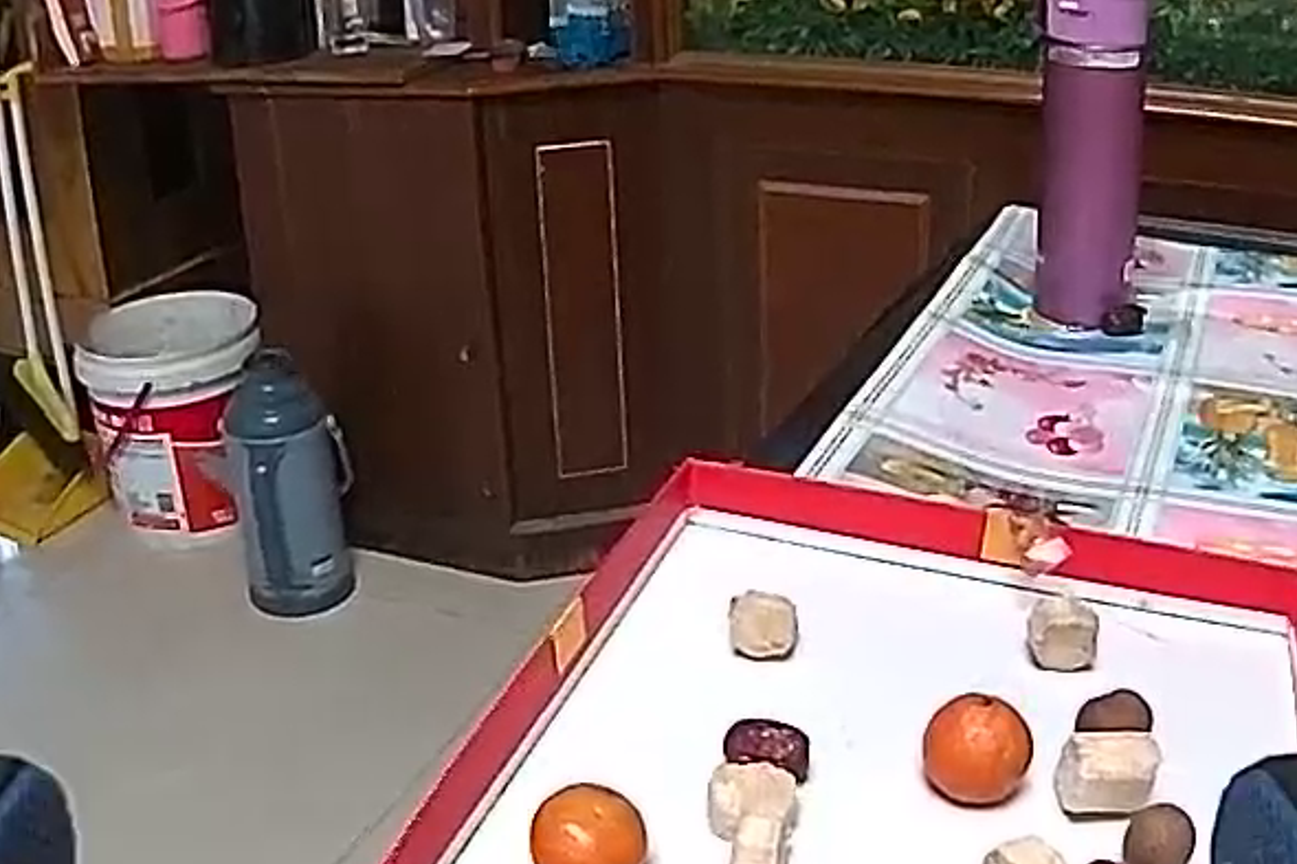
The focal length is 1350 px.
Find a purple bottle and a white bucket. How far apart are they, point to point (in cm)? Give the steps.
Purple bottle: at (1095, 12), depth ~ 71.2 cm
White bucket: at (157, 359), depth ~ 195.0 cm
Offset in the image plane ~ 99.3 cm
Depth offset = 195.0 - 71.2 = 123.8 cm
Distance = sqrt(offset in the image plane**2 + depth offset**2) = sqrt(99.3**2 + 123.8**2) = 158.7 cm
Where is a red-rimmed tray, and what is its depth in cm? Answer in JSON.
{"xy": [913, 599], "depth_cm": 50.1}
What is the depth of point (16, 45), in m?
2.002
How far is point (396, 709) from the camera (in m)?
1.653
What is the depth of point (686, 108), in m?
1.715
